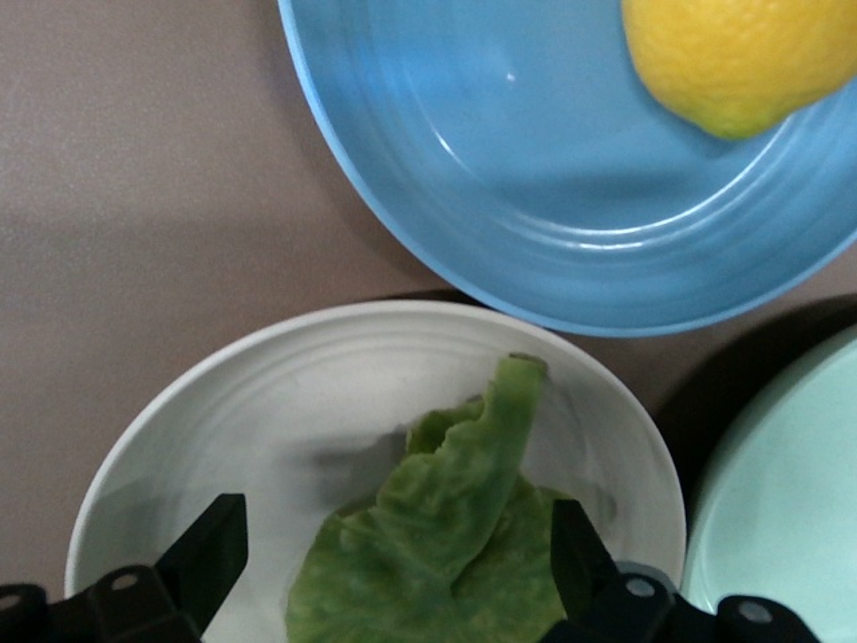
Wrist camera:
(1) Would the gripper have to move left or right to meet the lemon located at [733, 66]?
Solution: Right
(2) In the end effector frame, what up/down move lines me up with the lemon located at [733, 66]? Use mm.
Solution: Up 124 mm
(3) For a student exercise: find the displacement, in the gripper frame, from the fingertips to the blue plate located at [496, 127]. Use mm.
Solution: Right 29 mm, up 121 mm, back 3 mm
